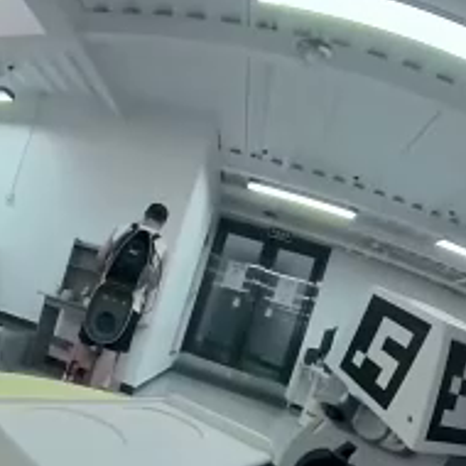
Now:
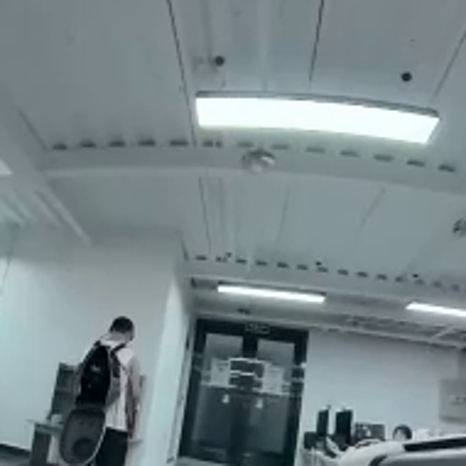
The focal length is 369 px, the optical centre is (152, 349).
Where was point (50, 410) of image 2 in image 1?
[61, 285]
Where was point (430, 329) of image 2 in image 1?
[454, 273]
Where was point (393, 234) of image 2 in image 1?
[439, 163]
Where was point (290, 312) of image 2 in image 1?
[317, 225]
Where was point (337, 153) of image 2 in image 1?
[398, 61]
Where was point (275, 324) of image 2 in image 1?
[299, 235]
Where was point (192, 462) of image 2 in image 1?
[193, 358]
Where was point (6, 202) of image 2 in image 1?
[35, 66]
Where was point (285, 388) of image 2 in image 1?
[296, 302]
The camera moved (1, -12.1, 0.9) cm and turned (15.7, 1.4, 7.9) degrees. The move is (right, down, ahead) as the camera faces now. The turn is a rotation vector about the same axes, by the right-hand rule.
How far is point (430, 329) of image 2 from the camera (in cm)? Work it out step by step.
Same point in image 1: (454, 273)
Lens distortion: too large to triangulate
Depth ≈ 454.8 cm
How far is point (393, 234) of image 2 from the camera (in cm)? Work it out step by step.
Same point in image 1: (439, 163)
Lens distortion: too large to triangulate
Depth ≈ 310.0 cm
